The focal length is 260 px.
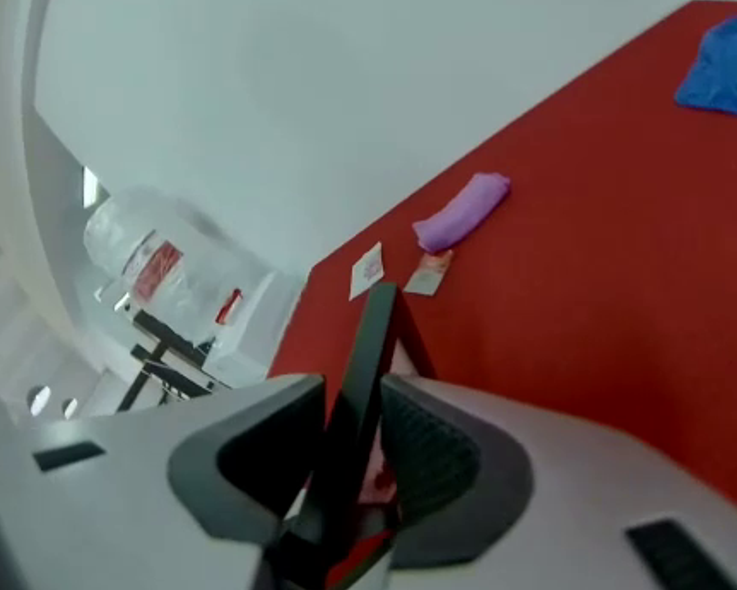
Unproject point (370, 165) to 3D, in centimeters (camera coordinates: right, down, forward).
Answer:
(0.7, -28.1, 51.4)

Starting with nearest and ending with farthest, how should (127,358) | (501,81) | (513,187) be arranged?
(513,187)
(501,81)
(127,358)

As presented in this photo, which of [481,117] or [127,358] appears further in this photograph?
[127,358]

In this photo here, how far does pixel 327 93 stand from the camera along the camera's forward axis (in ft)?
1.348

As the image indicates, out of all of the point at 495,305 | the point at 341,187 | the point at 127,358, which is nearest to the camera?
the point at 495,305

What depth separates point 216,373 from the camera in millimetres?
694

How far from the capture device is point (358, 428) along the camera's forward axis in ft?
0.357

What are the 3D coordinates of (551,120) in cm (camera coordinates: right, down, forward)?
(30.4, -26.6, 31.2)

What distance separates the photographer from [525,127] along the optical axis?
358mm

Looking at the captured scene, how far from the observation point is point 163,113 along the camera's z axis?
0.450m

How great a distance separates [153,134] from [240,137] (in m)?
0.310

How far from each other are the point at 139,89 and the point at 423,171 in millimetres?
787

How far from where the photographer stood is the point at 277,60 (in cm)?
36.5

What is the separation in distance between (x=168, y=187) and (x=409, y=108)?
73.6 centimetres

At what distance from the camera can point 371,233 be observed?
1.914 feet

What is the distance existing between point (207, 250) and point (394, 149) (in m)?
0.542

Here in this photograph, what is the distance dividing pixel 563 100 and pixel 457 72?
197mm

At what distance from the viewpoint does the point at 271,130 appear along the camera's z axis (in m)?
0.478

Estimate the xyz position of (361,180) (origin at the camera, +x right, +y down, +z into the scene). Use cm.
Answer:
(-1.3, -25.7, 54.3)

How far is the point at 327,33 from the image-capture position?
324 millimetres

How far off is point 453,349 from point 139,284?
70.0 cm

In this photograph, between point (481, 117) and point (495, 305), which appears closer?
point (495, 305)

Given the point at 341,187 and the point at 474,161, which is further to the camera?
the point at 341,187
